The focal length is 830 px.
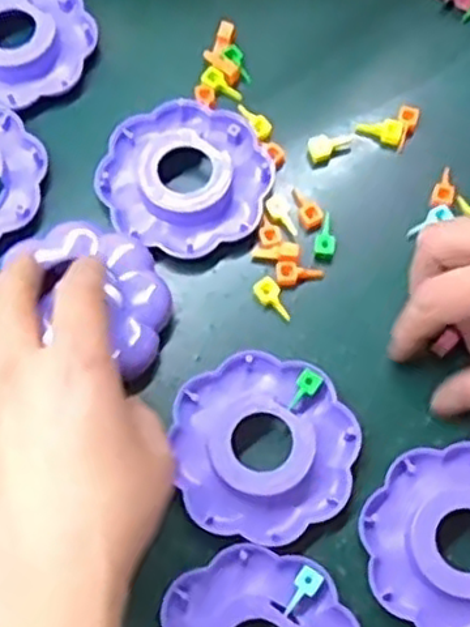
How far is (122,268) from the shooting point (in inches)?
15.65

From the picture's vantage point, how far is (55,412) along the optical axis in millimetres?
292

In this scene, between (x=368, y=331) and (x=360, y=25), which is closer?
(x=368, y=331)

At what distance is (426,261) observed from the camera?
376 mm

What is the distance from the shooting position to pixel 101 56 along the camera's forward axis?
0.468 m

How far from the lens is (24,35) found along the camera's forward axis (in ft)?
1.531

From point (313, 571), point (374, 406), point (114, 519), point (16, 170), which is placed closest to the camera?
point (114, 519)

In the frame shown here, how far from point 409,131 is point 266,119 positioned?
7.5 cm

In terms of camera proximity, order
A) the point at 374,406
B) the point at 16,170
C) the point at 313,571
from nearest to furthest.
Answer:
the point at 313,571
the point at 374,406
the point at 16,170

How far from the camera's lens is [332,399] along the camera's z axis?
1.255 ft

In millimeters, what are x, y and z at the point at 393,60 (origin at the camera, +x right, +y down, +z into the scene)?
(86, -137, 466)

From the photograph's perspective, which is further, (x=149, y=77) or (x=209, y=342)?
(x=149, y=77)

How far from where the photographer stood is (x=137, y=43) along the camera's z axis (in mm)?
471

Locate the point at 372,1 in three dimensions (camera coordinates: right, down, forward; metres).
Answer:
(0.077, -0.172, 0.479)

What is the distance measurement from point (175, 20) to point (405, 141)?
144mm

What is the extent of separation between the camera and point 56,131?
45.1 centimetres

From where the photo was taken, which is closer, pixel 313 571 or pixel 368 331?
pixel 313 571

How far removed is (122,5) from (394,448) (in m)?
0.287

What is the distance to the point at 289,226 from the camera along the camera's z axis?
42.1 centimetres

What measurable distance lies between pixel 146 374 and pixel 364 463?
11.1cm

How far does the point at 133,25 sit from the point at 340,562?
30.8 cm

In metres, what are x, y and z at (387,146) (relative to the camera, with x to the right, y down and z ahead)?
(0.080, -0.087, 0.448)

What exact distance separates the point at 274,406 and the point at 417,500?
76 mm
